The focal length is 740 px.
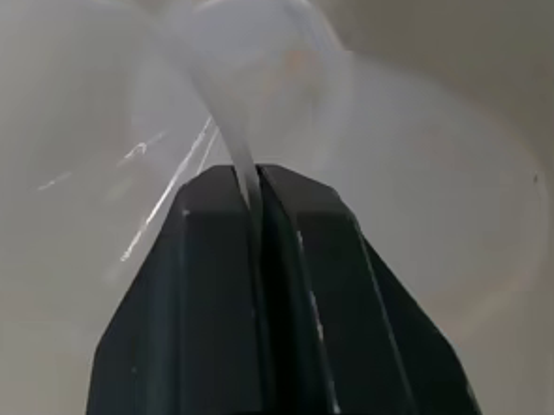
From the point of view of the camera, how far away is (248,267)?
0.07 metres

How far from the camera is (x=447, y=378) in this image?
6.6cm

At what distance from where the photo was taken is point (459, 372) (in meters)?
0.07

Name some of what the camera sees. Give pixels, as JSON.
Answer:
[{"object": "funnel", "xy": [44, 113]}]

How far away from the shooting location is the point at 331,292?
2.65 inches

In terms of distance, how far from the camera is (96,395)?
6.5 centimetres
